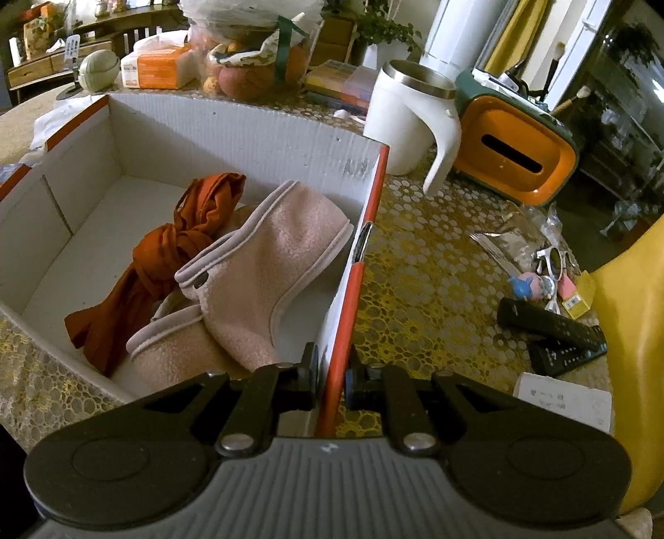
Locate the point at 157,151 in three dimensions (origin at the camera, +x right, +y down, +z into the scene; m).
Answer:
(-0.167, -0.122, 0.250)

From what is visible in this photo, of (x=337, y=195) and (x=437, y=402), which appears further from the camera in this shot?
(x=337, y=195)

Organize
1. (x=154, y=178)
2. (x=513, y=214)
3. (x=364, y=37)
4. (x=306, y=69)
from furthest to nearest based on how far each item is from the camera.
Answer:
(x=364, y=37), (x=306, y=69), (x=513, y=214), (x=154, y=178)

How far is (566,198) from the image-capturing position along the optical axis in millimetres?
1666

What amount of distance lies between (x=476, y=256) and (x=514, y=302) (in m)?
0.077

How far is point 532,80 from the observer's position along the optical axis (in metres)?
1.014

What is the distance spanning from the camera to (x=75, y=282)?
0.629 ft

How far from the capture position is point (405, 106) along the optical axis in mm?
290

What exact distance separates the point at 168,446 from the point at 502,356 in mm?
297

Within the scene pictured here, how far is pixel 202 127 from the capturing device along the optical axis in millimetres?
229

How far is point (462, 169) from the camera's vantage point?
38.3 centimetres

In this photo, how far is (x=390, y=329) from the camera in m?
0.258

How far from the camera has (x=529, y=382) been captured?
0.237 m

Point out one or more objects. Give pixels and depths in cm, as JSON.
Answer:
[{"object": "knotted orange cloth", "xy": [166, 257], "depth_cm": 17.7}, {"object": "white mug", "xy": [409, 120], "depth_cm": 30.4}]

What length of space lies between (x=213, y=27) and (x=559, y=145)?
0.501m

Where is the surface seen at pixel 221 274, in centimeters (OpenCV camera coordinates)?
(-5.8, -0.1, 16.0)

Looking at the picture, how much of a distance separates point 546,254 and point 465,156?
0.562 ft

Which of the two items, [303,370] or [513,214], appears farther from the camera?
[513,214]
